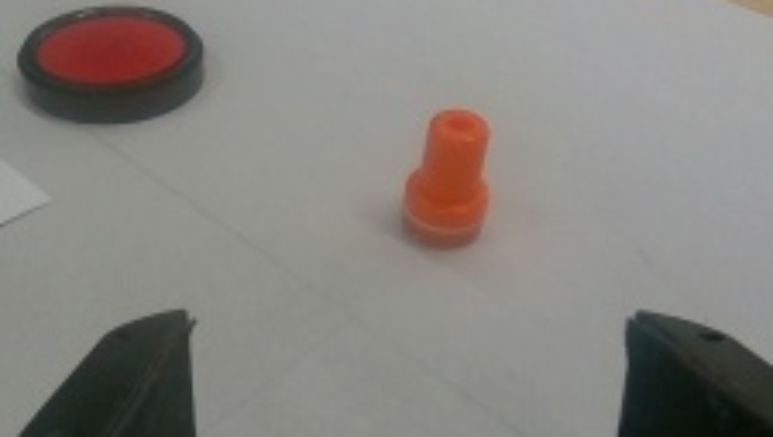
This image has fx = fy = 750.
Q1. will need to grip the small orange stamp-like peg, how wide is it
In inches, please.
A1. 0.9

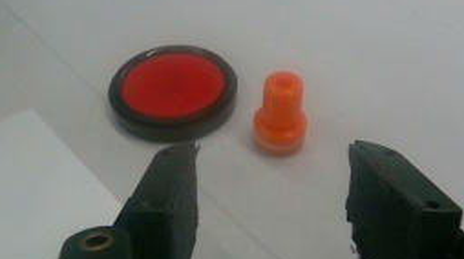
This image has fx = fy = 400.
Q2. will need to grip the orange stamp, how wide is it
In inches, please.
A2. 0.9

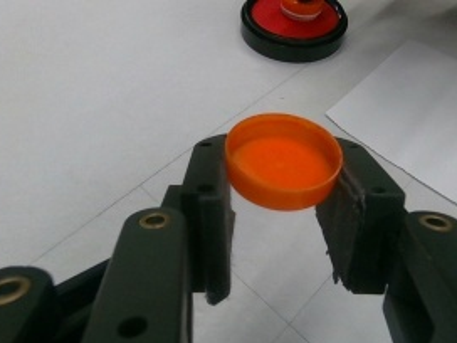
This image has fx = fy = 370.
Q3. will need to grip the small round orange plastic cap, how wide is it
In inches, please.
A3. 1.3

